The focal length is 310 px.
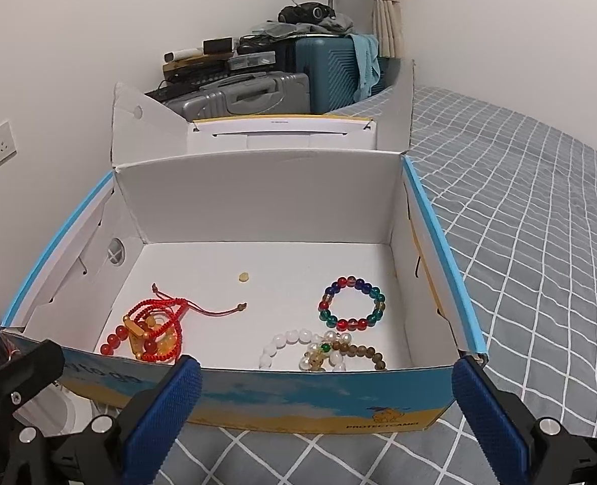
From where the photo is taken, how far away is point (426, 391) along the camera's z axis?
14.1 centimetres

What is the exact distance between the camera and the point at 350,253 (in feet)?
1.18

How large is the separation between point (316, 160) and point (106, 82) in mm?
739

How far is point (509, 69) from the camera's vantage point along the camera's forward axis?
824 millimetres

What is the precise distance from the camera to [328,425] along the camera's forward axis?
7.26 inches

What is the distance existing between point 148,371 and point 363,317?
204mm

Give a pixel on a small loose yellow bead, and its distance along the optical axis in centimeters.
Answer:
(243,276), 33.4 centimeters

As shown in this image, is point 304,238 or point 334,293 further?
point 304,238

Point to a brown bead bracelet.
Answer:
[363,351]

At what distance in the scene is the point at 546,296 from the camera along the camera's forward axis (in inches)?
11.29

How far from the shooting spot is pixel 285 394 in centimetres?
15.0

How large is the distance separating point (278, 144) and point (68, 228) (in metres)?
0.38

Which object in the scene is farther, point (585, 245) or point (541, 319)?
point (585, 245)

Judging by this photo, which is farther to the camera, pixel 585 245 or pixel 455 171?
pixel 455 171

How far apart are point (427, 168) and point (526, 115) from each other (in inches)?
28.04

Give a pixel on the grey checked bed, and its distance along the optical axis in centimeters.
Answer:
(574,273), 31.7 centimeters

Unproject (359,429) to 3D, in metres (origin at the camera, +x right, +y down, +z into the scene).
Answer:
(0.041, 0.133, 0.190)

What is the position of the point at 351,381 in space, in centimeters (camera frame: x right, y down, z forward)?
(2.4, 6.5, 13.4)

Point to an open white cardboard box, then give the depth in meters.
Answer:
(301, 401), 0.156 meters

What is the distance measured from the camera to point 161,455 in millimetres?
68

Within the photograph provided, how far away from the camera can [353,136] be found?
0.52 m

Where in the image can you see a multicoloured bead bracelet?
(351, 302)

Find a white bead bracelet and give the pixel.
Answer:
(279,345)
